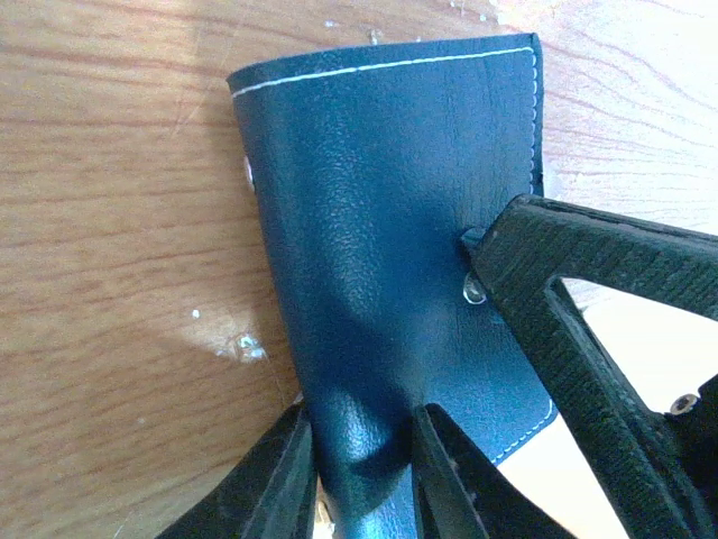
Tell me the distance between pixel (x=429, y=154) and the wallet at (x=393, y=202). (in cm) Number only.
1.3

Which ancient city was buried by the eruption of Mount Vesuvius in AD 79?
Pompeii

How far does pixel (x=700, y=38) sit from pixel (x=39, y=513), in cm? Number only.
26.7

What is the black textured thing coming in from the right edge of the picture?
Part of the robot's gripper

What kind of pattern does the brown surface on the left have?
Wavy wood grain

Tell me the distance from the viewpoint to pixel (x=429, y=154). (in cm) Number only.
8.2

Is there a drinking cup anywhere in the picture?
No, there isn't one

